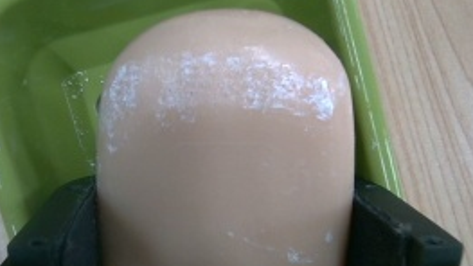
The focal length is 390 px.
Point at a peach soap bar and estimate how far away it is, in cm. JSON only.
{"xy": [225, 135], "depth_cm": 7.1}
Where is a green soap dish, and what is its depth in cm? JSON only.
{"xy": [49, 26], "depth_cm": 9.8}
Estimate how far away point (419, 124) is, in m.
0.130
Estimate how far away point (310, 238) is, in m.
0.078
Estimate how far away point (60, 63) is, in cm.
10.9
